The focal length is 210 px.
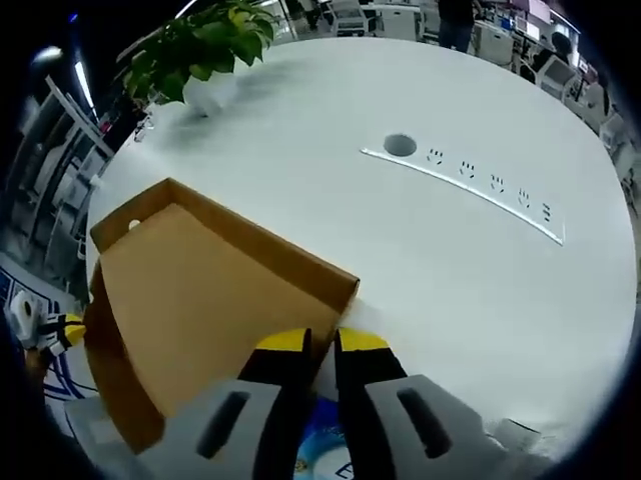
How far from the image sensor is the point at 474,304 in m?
0.140

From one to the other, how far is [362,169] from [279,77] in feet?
1.315

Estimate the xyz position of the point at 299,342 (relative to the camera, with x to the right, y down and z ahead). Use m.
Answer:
(-0.010, 0.051, 0.093)

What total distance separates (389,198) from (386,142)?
8.5 cm

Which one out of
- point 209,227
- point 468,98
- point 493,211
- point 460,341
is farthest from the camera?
point 468,98

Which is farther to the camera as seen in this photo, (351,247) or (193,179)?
(193,179)

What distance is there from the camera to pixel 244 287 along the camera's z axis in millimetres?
176

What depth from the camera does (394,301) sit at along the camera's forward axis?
0.161 m

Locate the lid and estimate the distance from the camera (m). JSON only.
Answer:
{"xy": [200, 299], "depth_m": 0.170}

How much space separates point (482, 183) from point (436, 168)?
0.059 m

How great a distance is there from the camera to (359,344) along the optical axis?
90 mm

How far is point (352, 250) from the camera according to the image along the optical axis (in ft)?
0.619

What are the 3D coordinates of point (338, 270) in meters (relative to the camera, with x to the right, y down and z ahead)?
(0.011, 0.022, 0.136)

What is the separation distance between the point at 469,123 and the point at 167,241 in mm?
443

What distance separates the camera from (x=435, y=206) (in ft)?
0.610

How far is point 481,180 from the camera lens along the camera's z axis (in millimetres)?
183

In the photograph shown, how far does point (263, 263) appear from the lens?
0.185m

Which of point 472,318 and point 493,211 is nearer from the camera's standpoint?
point 472,318
